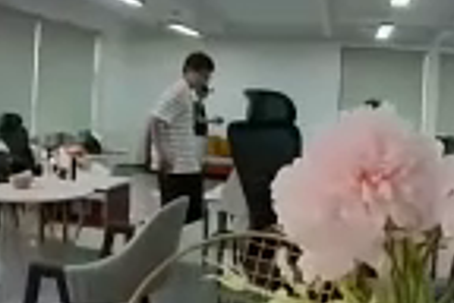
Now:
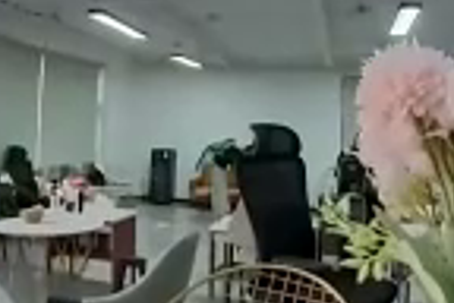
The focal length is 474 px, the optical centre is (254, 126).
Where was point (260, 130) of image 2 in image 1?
[253, 97]
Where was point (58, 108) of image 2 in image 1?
[54, 76]
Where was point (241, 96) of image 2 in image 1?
[238, 64]
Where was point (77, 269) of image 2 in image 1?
[71, 237]
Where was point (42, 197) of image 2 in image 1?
[35, 164]
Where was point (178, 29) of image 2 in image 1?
out of view
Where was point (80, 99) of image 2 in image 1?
[76, 67]
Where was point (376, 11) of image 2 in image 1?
out of view
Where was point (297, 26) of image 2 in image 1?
out of view
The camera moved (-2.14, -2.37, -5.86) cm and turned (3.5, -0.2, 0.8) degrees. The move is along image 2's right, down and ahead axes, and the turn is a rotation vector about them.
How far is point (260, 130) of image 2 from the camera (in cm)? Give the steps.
In image 1: (253, 97)
Lens distortion: small
Corrected for the turn = (253, 97) rotated by (-3.5, 0.2, -0.8) degrees = (254, 126)
Shift in x = 254 − 260 = -6 px, too small to triangulate
Estimated depth ≈ 212.2 cm
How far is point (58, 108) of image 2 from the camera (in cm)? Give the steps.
In image 1: (54, 76)
Lens distortion: too large to triangulate
Estimated depth ≈ 670.6 cm
